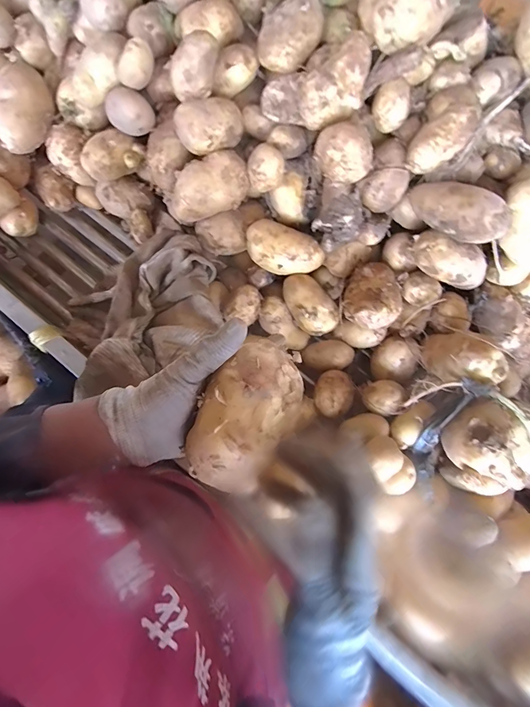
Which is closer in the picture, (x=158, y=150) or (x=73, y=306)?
(x=158, y=150)

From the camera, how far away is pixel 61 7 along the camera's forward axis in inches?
18.12

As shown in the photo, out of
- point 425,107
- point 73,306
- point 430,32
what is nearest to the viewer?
point 430,32

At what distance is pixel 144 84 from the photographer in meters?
0.440

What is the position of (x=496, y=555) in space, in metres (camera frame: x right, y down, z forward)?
(0.267, 0.233, 0.411)

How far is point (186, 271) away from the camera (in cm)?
46.8

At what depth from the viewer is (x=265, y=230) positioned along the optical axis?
1.500 ft

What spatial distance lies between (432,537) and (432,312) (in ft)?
0.928

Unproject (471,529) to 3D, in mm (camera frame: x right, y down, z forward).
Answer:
(240, 205, 415)

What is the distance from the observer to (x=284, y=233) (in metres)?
0.462

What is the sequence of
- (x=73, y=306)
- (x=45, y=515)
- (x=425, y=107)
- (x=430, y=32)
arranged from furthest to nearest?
1. (x=73, y=306)
2. (x=425, y=107)
3. (x=430, y=32)
4. (x=45, y=515)

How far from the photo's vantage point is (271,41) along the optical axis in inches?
15.87

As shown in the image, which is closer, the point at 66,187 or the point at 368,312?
the point at 368,312

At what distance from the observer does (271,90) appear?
44.2 centimetres

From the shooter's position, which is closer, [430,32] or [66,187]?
[430,32]

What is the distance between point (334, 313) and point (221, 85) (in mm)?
319

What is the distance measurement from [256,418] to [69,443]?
15.9 cm

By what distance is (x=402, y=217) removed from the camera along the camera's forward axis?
461 mm

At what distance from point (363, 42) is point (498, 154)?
20.4 cm

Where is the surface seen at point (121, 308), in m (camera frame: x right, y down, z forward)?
(-0.180, -0.056, 0.446)

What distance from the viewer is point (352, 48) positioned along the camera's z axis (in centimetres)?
38.5

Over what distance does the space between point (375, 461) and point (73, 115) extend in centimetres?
60.3

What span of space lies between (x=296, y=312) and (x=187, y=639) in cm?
36.1
